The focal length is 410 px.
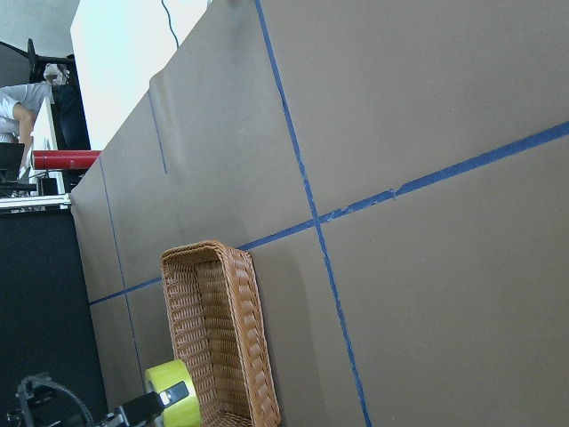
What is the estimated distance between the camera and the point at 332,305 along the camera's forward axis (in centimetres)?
53.4

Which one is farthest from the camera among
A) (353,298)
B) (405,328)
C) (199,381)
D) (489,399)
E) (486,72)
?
(199,381)

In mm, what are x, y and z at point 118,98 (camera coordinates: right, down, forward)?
(-524, -358, 1291)

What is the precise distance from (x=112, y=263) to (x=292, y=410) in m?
0.796

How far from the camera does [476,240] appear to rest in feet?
1.256

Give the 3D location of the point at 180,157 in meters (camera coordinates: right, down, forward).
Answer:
(-0.207, -0.108, 0.815)

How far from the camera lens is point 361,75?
0.464 metres

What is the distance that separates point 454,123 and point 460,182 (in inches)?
2.22

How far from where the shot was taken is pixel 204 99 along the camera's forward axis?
0.723 metres

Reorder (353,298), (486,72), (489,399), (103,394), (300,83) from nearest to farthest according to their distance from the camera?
1. (486,72)
2. (489,399)
3. (353,298)
4. (300,83)
5. (103,394)

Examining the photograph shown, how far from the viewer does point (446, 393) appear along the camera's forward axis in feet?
1.384

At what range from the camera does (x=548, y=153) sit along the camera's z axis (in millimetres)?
331

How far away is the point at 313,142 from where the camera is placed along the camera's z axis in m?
0.532

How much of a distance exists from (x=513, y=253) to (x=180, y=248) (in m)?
0.518

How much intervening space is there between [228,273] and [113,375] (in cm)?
95.6

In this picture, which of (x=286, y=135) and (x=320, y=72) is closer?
(x=320, y=72)

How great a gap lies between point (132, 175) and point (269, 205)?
1.780ft

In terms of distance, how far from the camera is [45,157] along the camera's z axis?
4.431ft

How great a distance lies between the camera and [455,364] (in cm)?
41.1

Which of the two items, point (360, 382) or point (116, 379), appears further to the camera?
point (116, 379)

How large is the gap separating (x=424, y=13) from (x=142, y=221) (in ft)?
2.616

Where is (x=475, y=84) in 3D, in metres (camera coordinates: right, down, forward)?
(0.171, -0.116, 0.370)

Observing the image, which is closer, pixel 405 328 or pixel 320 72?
pixel 405 328
